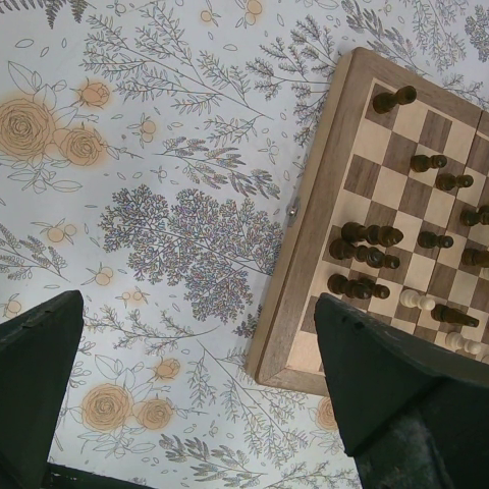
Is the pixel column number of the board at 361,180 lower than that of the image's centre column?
no
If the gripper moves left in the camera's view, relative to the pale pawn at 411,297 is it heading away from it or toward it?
away from it
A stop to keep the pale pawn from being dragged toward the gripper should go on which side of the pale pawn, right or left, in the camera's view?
left
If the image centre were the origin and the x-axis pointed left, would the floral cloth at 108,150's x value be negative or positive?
positive
